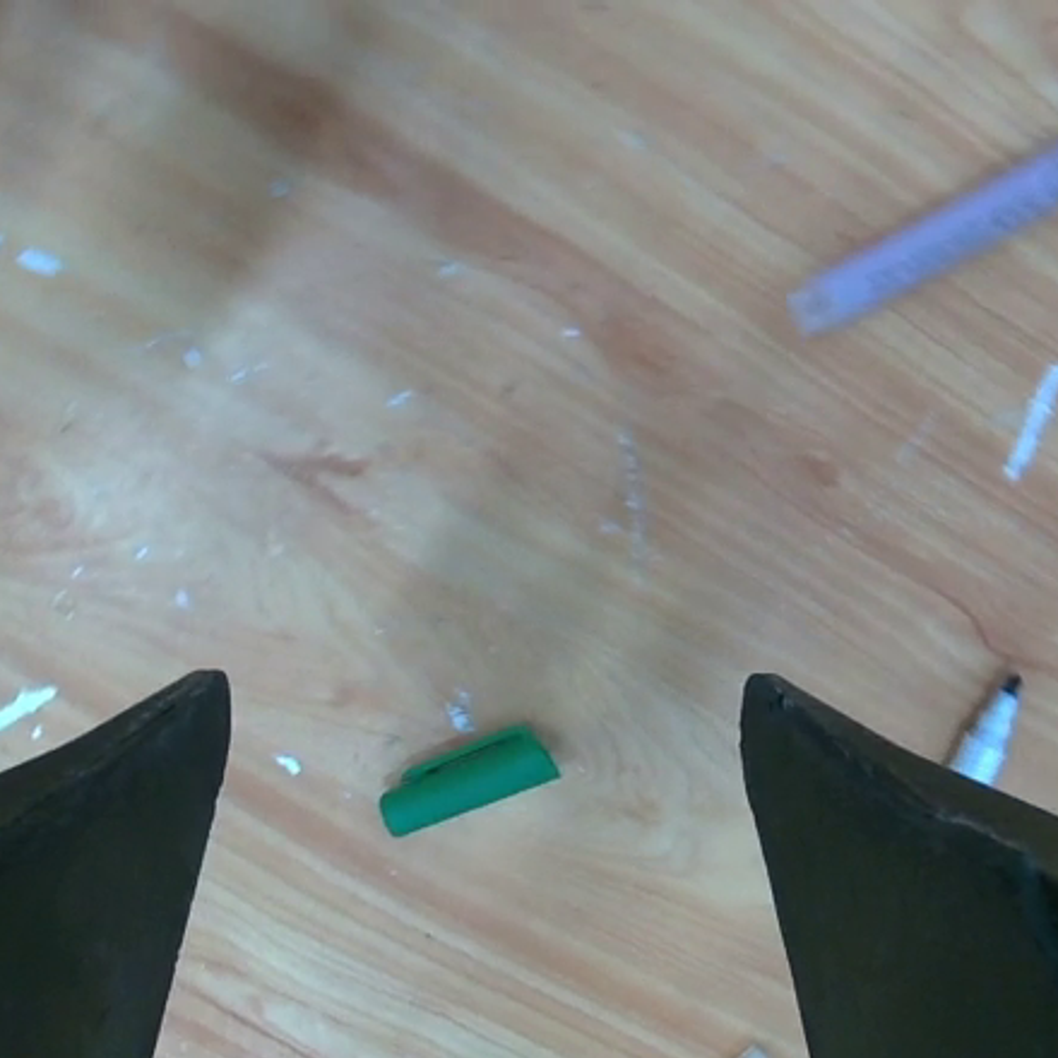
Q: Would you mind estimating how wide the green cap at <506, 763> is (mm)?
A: 14mm
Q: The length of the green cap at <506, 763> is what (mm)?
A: 40mm
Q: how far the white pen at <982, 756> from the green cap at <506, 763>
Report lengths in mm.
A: 110mm
